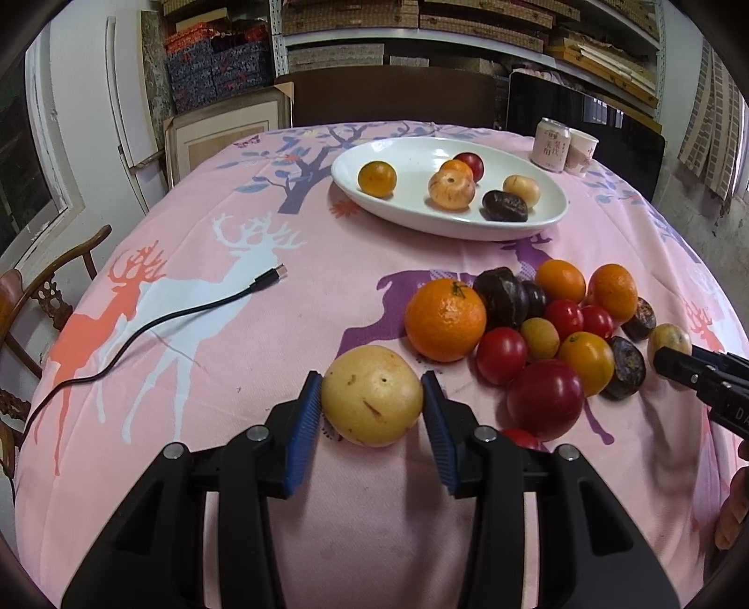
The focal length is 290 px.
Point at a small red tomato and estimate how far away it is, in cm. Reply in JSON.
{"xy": [503, 352], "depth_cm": 13.5}
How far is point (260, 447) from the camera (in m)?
0.070
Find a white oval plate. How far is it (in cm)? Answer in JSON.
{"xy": [414, 157], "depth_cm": 34.9}
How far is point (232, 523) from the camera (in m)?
0.043
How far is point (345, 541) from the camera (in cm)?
9.5
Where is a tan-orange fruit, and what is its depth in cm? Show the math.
Position in the image: (445, 315)
Edge pixels: (422, 354), (468, 286)
Span in the image = √((468 - 422)² + (354 - 286)²) = 82 px
Physical span ≈ 4.3 cm
Distance from the camera = focal length × physical span / span in the image = 290 × 4.3 / 82 = 15.2 cm
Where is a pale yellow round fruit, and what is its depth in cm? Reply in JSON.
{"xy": [373, 396], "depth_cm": 10.1}
